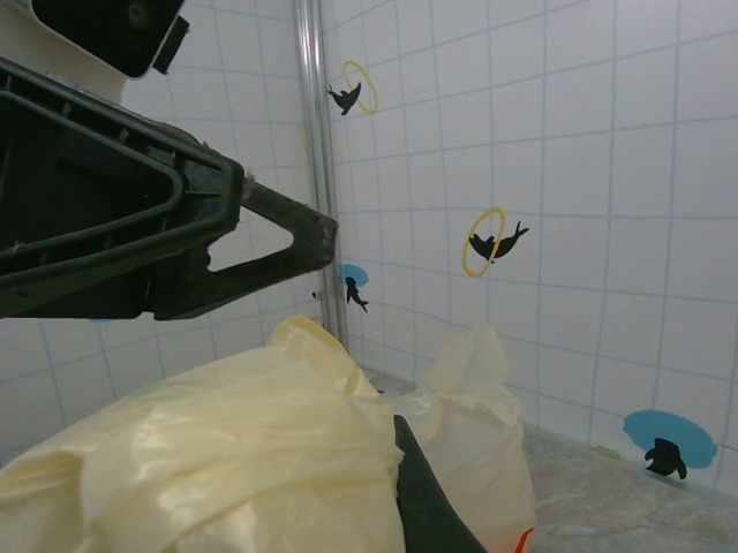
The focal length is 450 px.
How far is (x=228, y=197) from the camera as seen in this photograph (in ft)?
0.32

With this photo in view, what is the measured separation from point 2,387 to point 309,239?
2.035 feet

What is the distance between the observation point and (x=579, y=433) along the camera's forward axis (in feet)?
1.90

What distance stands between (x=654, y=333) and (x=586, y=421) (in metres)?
0.15

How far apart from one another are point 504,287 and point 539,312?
5.8 centimetres

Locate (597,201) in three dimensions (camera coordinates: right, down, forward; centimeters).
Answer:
(25.7, -8.7, 51.3)

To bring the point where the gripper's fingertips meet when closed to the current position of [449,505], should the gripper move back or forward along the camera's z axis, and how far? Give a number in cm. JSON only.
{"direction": "back", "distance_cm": 3.5}

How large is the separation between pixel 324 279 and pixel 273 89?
0.35m

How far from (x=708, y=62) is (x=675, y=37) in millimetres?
41

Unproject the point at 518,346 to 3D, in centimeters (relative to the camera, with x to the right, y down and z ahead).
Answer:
(20.1, 9.6, 62.4)

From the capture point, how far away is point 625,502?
447mm

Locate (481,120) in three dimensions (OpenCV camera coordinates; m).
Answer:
(0.144, -0.210, 0.601)

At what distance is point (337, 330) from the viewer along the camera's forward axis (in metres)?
0.89

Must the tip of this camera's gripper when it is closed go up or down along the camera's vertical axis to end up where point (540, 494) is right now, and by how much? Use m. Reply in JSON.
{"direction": "down", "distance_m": 0.192}

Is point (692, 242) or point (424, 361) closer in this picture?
point (692, 242)

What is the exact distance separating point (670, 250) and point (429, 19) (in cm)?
43.9

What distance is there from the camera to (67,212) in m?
0.12

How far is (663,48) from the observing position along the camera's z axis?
0.44 metres

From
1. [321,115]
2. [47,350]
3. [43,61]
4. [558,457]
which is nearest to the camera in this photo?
[43,61]

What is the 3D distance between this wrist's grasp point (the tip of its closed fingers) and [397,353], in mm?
720

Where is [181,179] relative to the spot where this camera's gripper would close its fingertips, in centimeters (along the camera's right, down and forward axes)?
(-4.4, -5.6, 0.4)

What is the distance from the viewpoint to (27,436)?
57.9cm

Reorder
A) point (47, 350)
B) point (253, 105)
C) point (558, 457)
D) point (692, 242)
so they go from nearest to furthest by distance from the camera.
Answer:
point (692, 242) < point (558, 457) < point (47, 350) < point (253, 105)

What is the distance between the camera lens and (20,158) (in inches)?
4.29

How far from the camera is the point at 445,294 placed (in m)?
0.70

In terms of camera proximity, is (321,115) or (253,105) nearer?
(253,105)

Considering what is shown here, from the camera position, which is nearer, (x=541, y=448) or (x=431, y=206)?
(x=541, y=448)
